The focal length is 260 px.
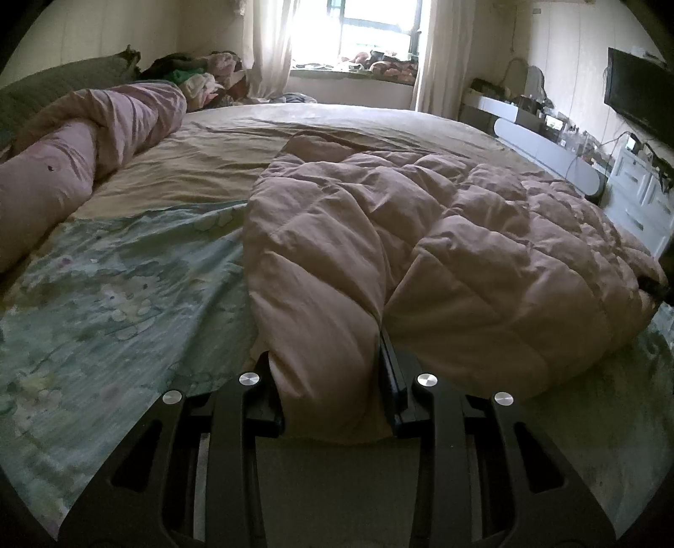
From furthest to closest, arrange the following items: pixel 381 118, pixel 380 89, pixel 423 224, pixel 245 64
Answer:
pixel 380 89
pixel 245 64
pixel 381 118
pixel 423 224

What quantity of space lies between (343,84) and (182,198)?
233.6 centimetres

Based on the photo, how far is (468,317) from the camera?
0.118m

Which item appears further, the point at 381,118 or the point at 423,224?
the point at 381,118

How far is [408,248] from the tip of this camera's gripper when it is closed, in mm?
65

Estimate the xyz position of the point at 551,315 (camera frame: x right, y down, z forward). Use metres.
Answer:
(0.122, 0.026, 0.108)

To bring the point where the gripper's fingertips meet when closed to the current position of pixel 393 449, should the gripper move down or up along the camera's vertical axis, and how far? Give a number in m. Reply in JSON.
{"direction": "down", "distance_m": 0.082}

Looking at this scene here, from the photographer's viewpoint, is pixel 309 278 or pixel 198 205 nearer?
pixel 309 278

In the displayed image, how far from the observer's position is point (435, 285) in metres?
0.123

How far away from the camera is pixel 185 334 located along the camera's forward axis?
183 mm

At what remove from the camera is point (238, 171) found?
1.390 ft

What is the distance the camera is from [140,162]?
0.501m

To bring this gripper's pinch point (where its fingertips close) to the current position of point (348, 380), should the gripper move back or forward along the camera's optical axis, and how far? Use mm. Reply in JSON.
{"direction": "back", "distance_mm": 38}

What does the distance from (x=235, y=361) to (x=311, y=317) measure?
10.7 centimetres

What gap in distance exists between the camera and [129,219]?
30.1cm

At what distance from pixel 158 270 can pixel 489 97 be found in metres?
2.814

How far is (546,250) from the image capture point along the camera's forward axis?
146 mm

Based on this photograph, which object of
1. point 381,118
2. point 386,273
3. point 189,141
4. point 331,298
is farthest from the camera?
point 381,118

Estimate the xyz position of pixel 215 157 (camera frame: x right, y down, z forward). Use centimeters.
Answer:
(-27.0, -24.7, 49.3)

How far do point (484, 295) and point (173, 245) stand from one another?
1.010 ft

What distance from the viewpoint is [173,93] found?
1.981 ft

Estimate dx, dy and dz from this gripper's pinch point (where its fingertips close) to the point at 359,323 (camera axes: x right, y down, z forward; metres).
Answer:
(0.009, -0.013, -0.026)

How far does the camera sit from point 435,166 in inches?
9.86

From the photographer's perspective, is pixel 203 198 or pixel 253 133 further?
pixel 253 133

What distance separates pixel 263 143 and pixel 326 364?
2.014 ft

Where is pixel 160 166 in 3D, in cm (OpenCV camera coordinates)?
(-40.8, -23.6, 46.6)

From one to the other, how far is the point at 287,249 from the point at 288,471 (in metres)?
0.132
